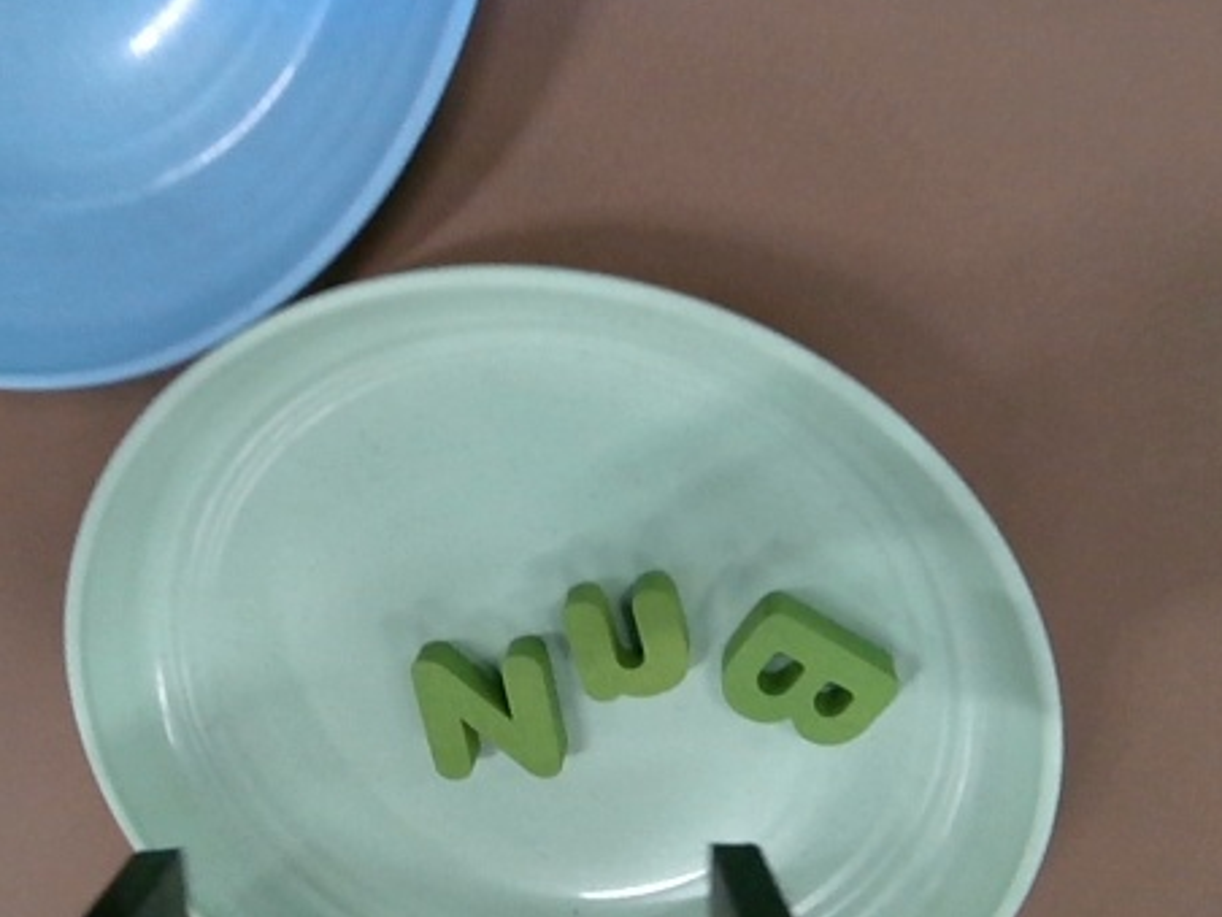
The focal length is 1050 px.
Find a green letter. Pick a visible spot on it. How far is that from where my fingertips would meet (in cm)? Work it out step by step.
Where the fingertips would meet: pixel (450, 875), depth ≈ 16.4 cm
Green letter: pixel (469, 704), depth ≈ 22.4 cm
Forward = object depth - fingertip depth = 22.4 - 16.4 = 6.0 cm
Right of the fingertips ≈ 0.0 cm
Down from the fingertips ≈ -1.5 cm
Straight-line distance = sqrt(forward^2 + right^2 + down^2) = sqrt(6.0^2 + 0.0^2 + (-1.5)^2) = 6.2 cm
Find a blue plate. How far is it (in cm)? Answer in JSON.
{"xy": [66, 109], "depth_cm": 19.6}
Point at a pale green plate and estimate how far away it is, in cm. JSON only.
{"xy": [396, 469], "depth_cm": 21.3}
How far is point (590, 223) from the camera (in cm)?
19.1
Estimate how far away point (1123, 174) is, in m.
0.171
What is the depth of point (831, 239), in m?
0.184
